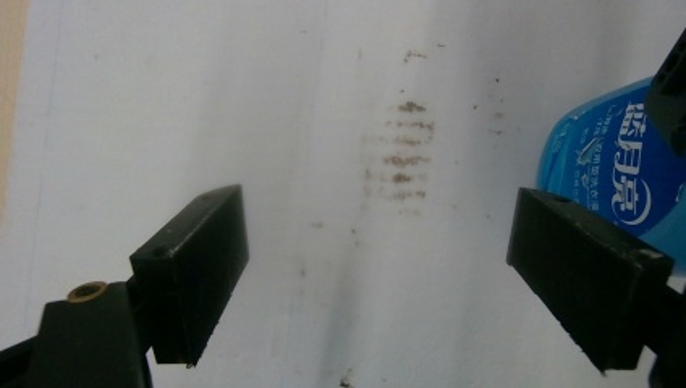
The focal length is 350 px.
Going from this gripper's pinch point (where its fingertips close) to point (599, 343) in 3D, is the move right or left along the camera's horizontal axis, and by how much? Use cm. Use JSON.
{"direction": "right", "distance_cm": 4.3}

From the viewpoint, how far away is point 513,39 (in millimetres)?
220

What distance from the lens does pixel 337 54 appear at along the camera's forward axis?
22.5 centimetres

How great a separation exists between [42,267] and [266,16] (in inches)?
8.82

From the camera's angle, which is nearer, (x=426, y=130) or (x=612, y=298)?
(x=612, y=298)

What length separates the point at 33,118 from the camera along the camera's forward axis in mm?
236

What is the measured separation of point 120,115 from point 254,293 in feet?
0.486

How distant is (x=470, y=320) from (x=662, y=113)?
14.7 centimetres

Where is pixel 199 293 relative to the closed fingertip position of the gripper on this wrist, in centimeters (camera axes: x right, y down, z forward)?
(-4.0, 1.4, -3.8)

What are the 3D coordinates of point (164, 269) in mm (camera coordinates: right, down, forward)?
(-34, 14, 66)

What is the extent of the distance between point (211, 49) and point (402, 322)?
21.5cm

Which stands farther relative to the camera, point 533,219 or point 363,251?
point 363,251

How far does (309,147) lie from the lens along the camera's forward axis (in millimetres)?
225

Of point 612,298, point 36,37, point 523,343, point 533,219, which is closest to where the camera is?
point 612,298

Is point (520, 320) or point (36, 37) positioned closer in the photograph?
point (520, 320)

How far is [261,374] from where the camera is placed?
22.4 cm

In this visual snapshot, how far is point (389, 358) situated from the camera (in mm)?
220

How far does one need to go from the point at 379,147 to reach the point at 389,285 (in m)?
0.087

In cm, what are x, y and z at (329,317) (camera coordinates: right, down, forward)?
(-0.9, 7.8, 22.2)

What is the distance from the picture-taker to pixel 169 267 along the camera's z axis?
0.066m

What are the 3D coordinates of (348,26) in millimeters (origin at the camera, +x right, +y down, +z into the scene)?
(3, -108, 225)

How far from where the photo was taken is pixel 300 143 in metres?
0.225

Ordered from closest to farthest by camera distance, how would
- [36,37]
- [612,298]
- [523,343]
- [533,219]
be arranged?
[612,298]
[533,219]
[523,343]
[36,37]

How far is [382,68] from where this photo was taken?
0.223 meters

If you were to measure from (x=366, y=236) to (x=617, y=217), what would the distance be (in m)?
0.127

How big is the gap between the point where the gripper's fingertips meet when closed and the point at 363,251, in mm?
112

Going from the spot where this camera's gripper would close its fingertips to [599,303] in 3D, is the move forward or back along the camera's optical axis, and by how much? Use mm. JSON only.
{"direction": "back", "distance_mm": 43}
